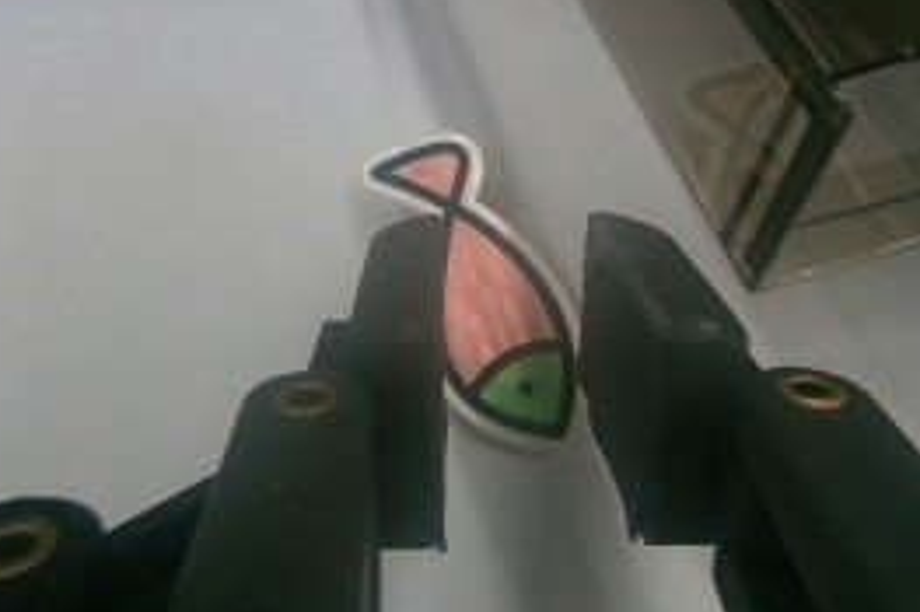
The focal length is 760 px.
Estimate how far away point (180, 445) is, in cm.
11.4
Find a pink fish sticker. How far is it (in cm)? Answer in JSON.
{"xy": [508, 312], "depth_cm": 11.9}
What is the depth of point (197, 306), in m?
0.126
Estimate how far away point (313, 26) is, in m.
0.162
